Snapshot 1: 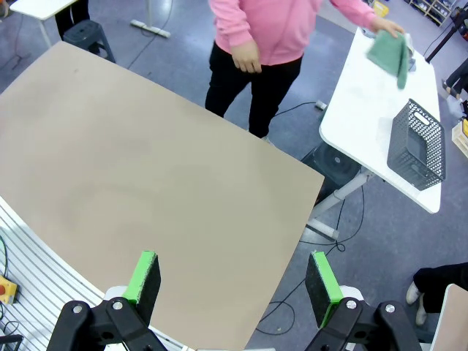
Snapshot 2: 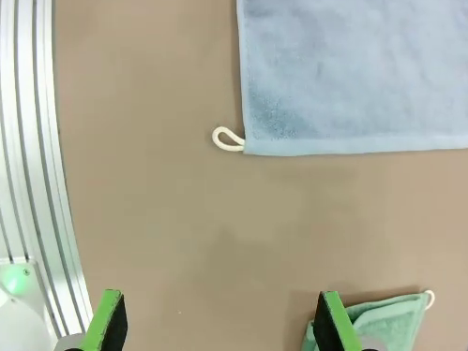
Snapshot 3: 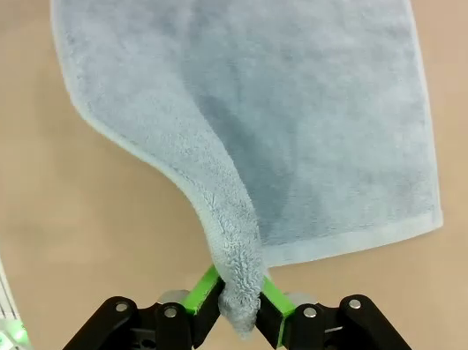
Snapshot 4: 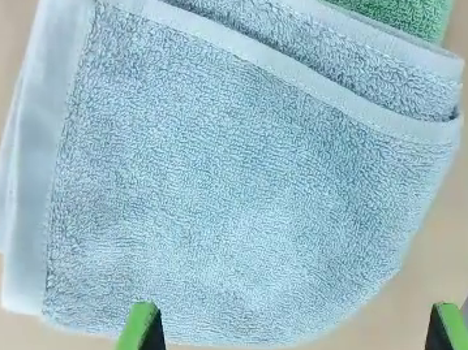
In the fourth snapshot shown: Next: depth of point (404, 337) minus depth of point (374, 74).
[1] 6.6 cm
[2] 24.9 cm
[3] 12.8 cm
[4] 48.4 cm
3
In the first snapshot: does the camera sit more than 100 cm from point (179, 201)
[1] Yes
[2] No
2
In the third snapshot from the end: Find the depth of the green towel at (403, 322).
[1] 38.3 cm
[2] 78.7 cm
1
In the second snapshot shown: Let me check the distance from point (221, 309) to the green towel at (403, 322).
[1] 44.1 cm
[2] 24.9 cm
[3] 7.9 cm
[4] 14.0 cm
2
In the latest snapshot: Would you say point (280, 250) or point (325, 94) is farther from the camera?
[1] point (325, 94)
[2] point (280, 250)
2
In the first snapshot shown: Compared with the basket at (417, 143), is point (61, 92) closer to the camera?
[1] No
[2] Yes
2
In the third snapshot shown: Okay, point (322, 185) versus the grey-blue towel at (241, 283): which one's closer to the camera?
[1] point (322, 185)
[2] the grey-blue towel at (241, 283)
2
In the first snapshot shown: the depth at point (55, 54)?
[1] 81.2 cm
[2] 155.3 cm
1
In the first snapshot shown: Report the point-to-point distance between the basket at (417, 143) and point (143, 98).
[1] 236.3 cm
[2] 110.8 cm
2
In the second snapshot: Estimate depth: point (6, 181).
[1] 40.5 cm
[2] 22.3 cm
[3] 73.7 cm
1
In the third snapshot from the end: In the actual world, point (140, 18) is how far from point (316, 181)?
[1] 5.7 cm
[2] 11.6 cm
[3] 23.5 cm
3
